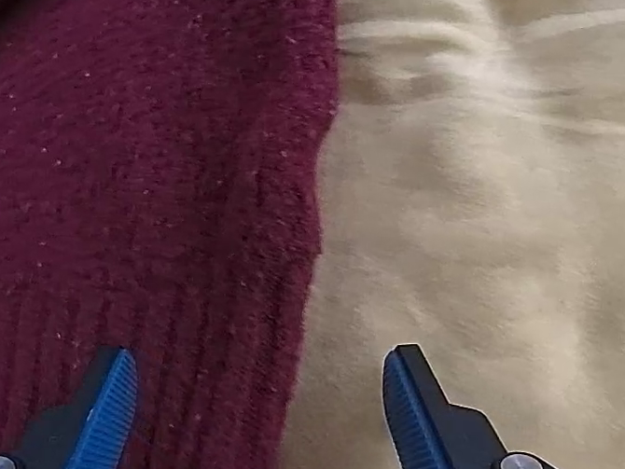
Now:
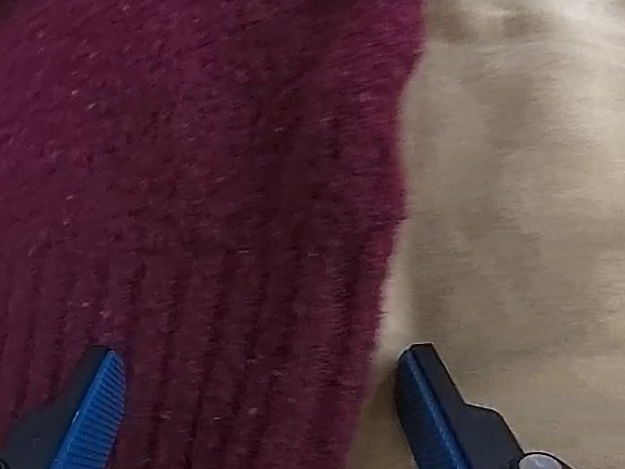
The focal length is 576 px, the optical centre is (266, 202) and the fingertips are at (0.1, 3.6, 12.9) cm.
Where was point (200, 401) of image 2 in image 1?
[157, 412]
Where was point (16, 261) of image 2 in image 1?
out of view
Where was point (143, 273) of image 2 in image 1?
[108, 307]
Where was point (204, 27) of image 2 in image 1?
[156, 93]
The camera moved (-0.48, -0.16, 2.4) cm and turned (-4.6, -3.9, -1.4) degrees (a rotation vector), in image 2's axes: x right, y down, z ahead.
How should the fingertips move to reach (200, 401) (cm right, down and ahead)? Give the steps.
In image 1: (157, 412)
Lens distortion: too large to triangulate
Estimated depth ≈ 11.8 cm
Right of the camera ≈ -1.4 cm
Down from the camera ≈ 4.3 cm
Offset = (right, down, depth) − fingertips = (-1.4, 4.3, 11.8) − (0.1, 3.6, 12.9) = (-1.5, 0.7, -1.1) cm
If I closed now, would that point be between the fingertips? yes
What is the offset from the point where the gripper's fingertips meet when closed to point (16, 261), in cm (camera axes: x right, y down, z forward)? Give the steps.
In image 1: out of view, so can't triangulate
Estimated depth ≈ 16.4 cm
Right of the camera ≈ -7.7 cm
Down from the camera ≈ 1.8 cm
Offset = (right, down, depth) − fingertips = (-7.7, 1.8, 16.4) − (0.1, 3.6, 12.9) = (-7.8, -1.8, 3.5) cm
If I closed now, would that point be between the fingertips? no
